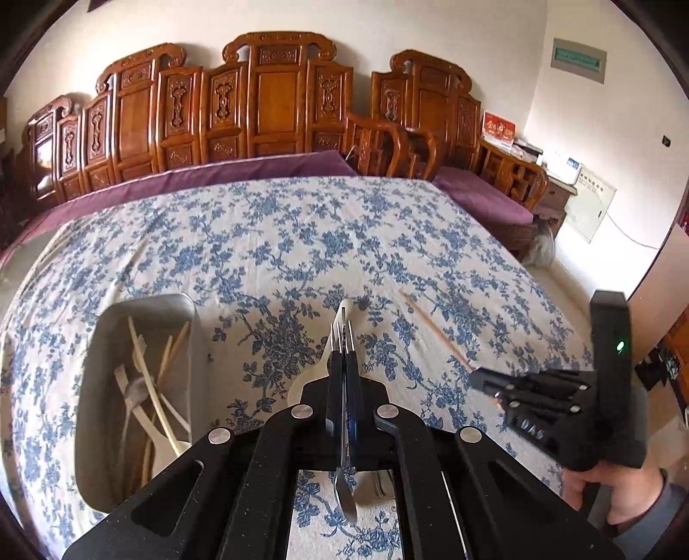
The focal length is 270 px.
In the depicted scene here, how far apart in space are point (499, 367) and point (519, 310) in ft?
0.427

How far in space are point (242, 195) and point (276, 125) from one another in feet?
2.446

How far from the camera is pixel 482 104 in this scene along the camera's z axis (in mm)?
1156

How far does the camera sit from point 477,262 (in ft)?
1.378

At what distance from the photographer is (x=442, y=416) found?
0.735 feet

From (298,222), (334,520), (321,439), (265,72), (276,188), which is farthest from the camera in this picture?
(265,72)

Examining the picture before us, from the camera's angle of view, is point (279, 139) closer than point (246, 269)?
No

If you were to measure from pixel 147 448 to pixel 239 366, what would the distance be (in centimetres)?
12.9

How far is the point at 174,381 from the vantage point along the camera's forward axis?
0.212 m

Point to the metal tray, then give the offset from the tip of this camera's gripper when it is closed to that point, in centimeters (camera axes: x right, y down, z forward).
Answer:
(147,301), offset (-20.2, -2.7, 8.6)

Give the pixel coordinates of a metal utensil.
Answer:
(342, 336)

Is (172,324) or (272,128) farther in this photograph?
(272,128)

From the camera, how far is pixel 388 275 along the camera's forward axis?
36.3 cm

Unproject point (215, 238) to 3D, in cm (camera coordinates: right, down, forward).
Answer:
(-20.6, -8.9, 38.5)

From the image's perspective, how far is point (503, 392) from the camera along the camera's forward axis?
0.577ft

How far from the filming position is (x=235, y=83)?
2.704 feet

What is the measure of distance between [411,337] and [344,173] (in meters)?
0.817

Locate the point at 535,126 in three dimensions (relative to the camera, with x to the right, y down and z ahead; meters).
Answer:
(1.369, -1.193, 1.227)

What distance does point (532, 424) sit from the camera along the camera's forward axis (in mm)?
128
